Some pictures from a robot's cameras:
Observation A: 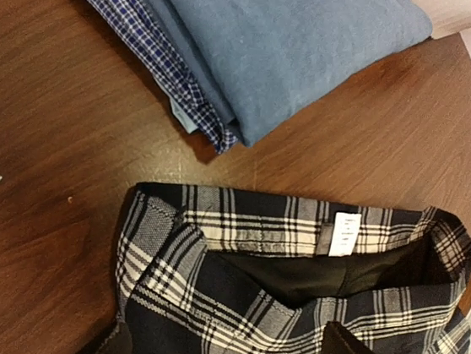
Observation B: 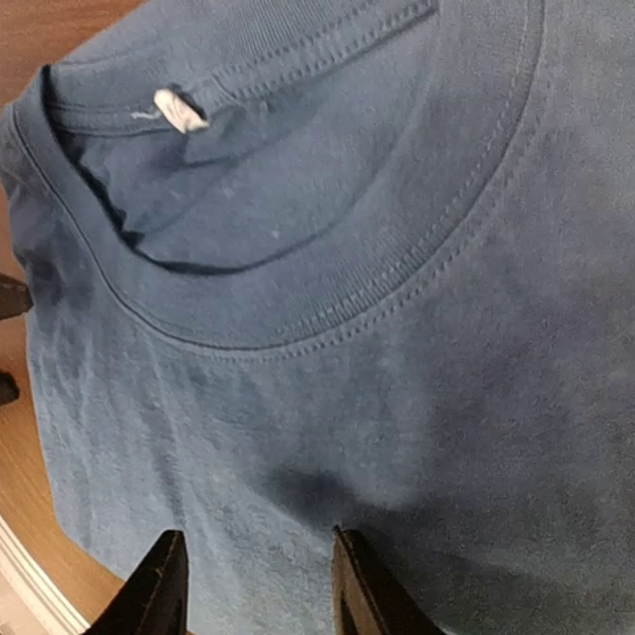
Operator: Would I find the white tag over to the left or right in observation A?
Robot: right
